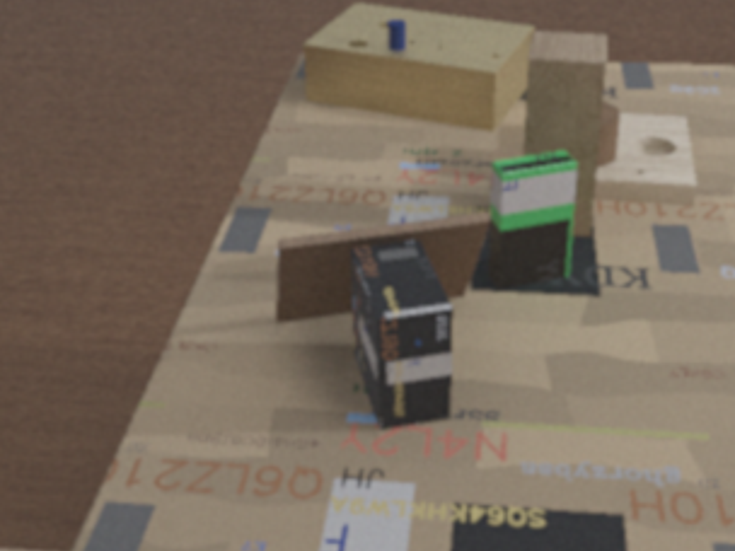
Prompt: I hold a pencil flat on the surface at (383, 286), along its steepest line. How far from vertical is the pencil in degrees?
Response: 89 degrees

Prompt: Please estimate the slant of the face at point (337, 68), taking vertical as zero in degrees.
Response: 0 degrees

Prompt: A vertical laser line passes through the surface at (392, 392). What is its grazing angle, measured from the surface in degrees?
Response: 1 degree

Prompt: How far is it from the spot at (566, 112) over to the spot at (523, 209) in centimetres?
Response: 8 cm

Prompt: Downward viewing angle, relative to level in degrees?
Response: 33 degrees

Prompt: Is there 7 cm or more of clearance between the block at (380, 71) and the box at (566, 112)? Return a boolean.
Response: True

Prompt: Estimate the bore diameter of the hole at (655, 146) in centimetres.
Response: 3 cm

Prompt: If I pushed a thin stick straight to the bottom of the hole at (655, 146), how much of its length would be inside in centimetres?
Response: 1 cm

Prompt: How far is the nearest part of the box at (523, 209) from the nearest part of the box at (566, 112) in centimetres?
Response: 4 cm

